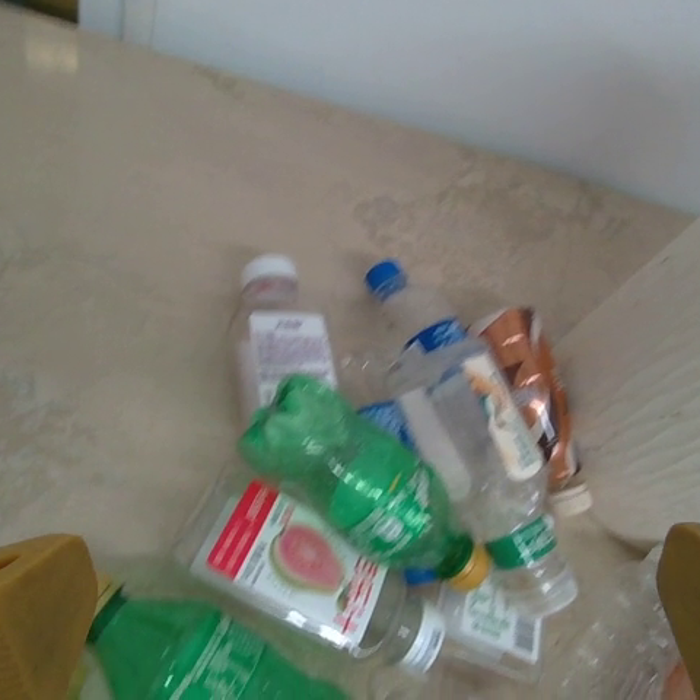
<question>With respect to the green bottle located at column 358, row 489, where is the crushed brown-labelled bottle located at column 525, row 387 in depth from the camera: farther or closer?</question>
<answer>farther</answer>
<question>Hey, the gripper's getting a bit close to the white-capped bottle located at column 277, row 328 — which way should it scoot sideways to line up?</question>
<answer>left</answer>
<question>Horizontally in the photo, is the path from the crushed brown-labelled bottle located at column 525, row 387 to the white-capped bottle located at column 277, row 328 to the right or to the left?</question>
<answer>left</answer>
